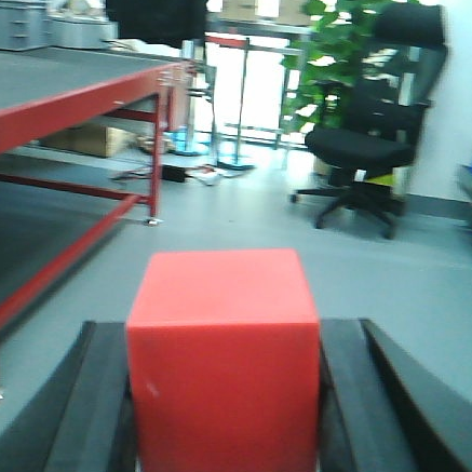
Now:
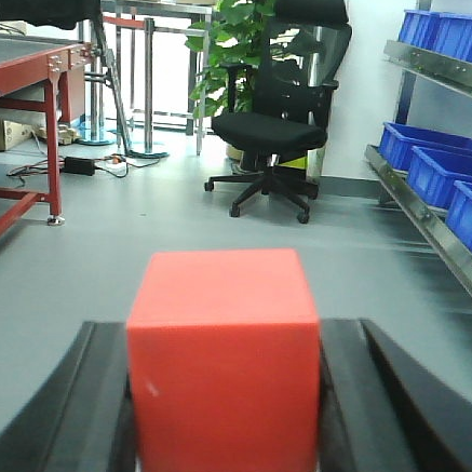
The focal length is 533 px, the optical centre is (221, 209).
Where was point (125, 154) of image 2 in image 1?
[216, 165]
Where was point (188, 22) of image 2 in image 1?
[285, 41]
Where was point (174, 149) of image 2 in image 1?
[262, 162]
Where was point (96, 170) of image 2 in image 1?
[188, 178]
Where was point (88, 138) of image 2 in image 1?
[180, 149]
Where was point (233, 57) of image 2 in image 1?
[328, 76]
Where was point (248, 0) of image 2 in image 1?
[348, 21]
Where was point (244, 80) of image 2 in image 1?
[336, 98]
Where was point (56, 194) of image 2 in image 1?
[155, 198]
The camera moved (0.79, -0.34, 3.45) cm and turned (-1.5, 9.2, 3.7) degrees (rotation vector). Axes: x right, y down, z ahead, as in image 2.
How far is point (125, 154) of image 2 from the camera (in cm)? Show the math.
Same point in image 1: (216, 165)
Lens distortion: small
With the camera's turn undone = (216, 165) rotated by (1.5, -9.2, -3.7) degrees = (126, 153)
Parallax in x = 126 - 125 = 1 px, too small to triangulate
Depth ≈ 366.8 cm
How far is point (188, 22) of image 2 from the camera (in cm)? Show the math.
Same point in image 1: (285, 41)
Lens distortion: small
With the camera's turn undone = (285, 41) rotated by (1.5, -9.2, -3.7) degrees = (188, 25)
Parallax in y = 25 - 22 = 3 px, too small to triangulate
Depth ≈ 391.8 cm
